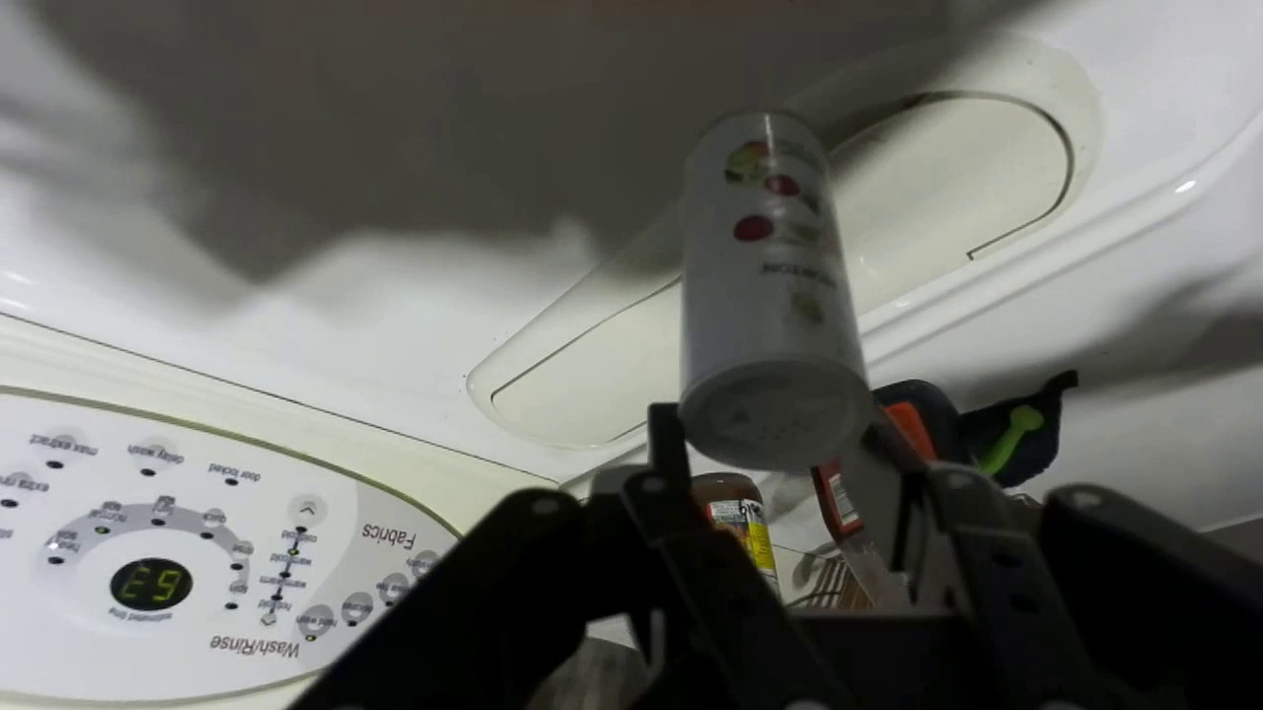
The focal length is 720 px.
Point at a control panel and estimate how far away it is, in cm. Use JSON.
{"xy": [177, 572], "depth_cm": 35.4}
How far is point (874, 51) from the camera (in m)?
0.24
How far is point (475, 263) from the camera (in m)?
0.32
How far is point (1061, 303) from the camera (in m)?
0.40
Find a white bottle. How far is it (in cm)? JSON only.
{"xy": [766, 256], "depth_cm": 15.9}
